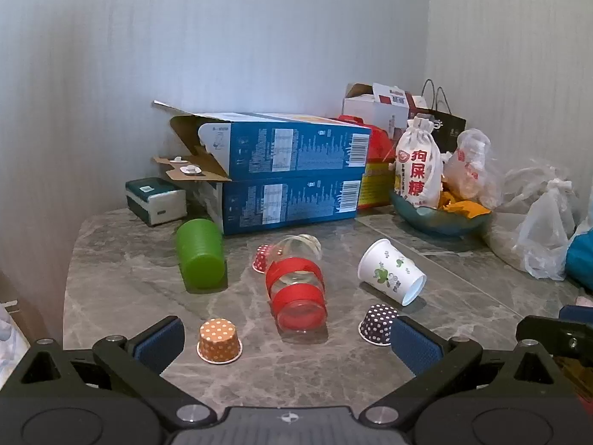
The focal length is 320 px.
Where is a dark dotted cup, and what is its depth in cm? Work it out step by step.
Position in the image: (378, 323)
Edge pixels: (371, 344), (383, 303)
Span in the image = √((383 - 371)² + (344 - 303)²) = 43 px
True span ≈ 4.9 cm
Depth = focal length × true span / span in the image = 320 × 4.9 / 43 = 36.5 cm
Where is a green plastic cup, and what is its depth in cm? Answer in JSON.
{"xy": [200, 253], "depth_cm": 39.4}
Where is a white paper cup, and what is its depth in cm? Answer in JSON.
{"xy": [392, 272], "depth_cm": 39.7}
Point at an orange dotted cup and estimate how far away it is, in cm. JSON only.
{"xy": [219, 341], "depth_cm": 29.4}
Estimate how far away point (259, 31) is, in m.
0.649
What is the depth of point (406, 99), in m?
0.838
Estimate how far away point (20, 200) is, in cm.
51.8
